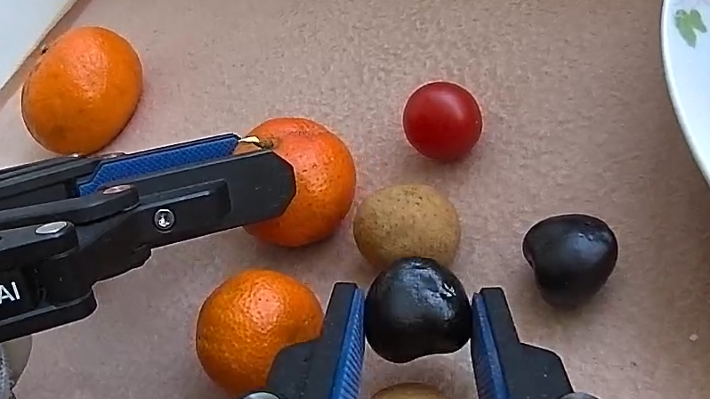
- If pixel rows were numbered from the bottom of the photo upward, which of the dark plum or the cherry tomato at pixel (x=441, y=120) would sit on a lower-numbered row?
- the dark plum
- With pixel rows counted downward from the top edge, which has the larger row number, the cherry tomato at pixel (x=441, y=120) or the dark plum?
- the dark plum
